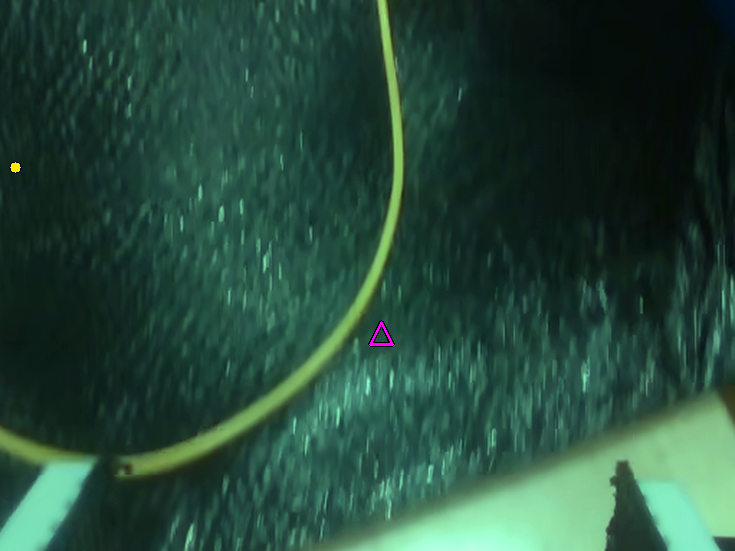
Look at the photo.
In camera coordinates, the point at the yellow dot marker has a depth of fifty centimetres.
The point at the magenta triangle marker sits forty-five centimetres from the camera.
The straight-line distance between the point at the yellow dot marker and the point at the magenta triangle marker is twenty-three centimetres.
